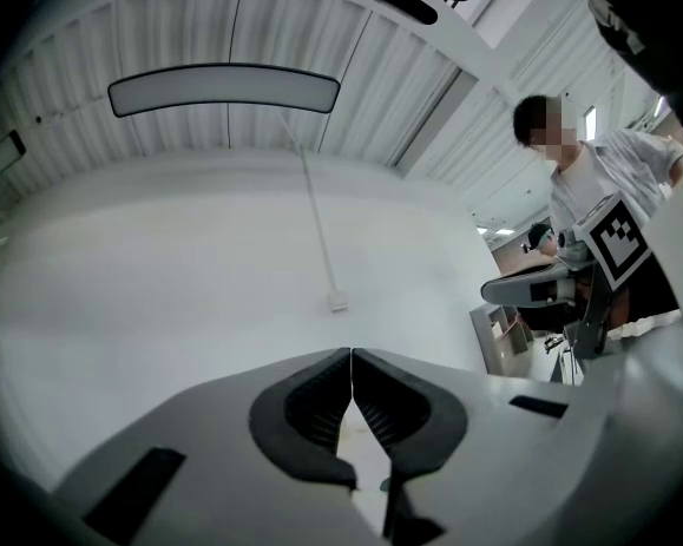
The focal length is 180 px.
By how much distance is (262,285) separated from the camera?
766mm

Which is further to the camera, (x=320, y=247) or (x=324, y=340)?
(x=320, y=247)

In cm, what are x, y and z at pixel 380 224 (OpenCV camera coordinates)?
(26.2, -32.7, 115.6)

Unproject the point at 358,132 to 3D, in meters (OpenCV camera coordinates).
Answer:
(0.121, -1.086, 1.146)

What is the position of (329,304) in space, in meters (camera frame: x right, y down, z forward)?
(-0.057, 0.152, 0.844)

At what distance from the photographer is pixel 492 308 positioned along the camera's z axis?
3.671 feet

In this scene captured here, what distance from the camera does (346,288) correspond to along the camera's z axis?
90.4 cm

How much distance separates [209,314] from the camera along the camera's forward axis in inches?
25.36

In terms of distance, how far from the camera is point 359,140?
4.007 feet

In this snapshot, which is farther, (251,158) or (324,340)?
(251,158)

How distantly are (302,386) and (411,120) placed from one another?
1729 millimetres

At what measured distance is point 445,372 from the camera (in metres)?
0.073

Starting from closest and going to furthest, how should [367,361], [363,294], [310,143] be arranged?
1. [367,361]
2. [363,294]
3. [310,143]

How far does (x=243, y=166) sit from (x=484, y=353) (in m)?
2.149

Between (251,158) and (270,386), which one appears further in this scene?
(251,158)

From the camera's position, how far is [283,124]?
0.919 meters

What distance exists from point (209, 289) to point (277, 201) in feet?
1.942

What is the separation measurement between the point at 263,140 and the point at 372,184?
0.875 metres

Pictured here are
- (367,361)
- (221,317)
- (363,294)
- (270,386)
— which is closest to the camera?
(270,386)

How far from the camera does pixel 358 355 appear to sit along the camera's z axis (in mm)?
99

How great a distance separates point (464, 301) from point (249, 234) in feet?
4.948

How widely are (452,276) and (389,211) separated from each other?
70.0cm

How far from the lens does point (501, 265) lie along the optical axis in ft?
12.907
